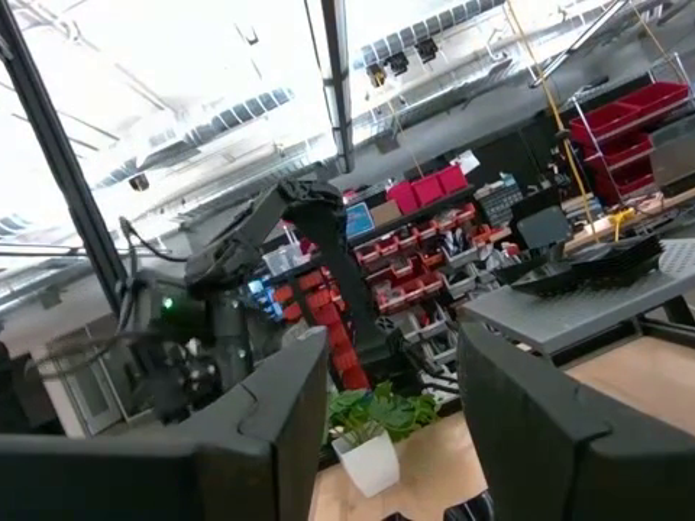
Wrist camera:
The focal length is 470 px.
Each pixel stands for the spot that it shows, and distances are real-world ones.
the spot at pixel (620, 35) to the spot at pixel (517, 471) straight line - 5.5 metres
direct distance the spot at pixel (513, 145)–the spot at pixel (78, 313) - 4.4 metres
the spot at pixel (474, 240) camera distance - 2.2 metres
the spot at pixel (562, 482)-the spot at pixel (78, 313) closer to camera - the spot at pixel (562, 482)
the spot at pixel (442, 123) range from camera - 4.6 metres
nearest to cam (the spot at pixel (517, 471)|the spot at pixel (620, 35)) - the spot at pixel (517, 471)
